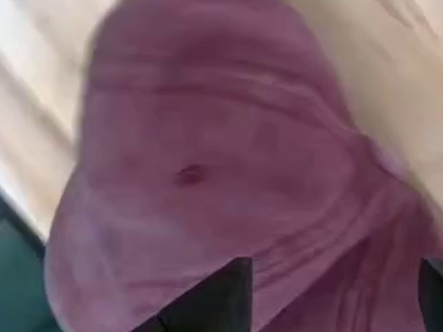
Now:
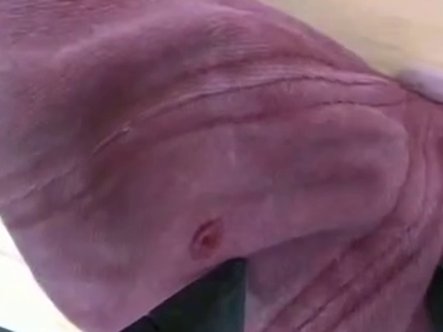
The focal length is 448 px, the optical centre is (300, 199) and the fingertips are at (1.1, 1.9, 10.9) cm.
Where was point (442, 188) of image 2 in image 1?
[354, 218]
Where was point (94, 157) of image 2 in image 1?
[168, 77]
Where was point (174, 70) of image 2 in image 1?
[248, 56]
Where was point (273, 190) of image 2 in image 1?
[259, 166]
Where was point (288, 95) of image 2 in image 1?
[304, 110]
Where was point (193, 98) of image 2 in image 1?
[248, 79]
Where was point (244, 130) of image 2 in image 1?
[266, 116]
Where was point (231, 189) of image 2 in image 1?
[234, 150]
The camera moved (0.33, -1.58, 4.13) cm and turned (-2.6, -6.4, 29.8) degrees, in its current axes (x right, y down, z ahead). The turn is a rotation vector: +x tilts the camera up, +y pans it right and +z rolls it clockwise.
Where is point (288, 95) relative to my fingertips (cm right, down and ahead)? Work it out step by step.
Match in image 1: (304, 110)
Lens distortion: small
With the camera's turn undone = (304, 110) rotated by (2.6, 6.4, -29.8) degrees = (302, 87)
Disparity in x = 302 − 288 = 14 px
Pixels from centre = 302 − 300 = 2 px
Depth = (focal length × move right − pixels from centre × move ahead) / disparity = (448 × 0.33 − 2 × 4.13) / 14 = (147.84 − 8.26) / 14 = 139.58 / 14 = 10.0 cm
Right of the camera = (x − centre x) × depth / focal length = (288 − 300) × 10.0 / 448 = -0.3 cm
Down from the camera = (y − centre y) × depth / focal length = (95 − 199) × 10.0 / 448 = -2.3 cm
From the fingertips = (right, down, depth) − fingertips = (-0.3, -2.3, 10.0) − (1.1, 1.9, 10.9) = (-1.4, -4.2, -0.9) cm
Between the fingers? no
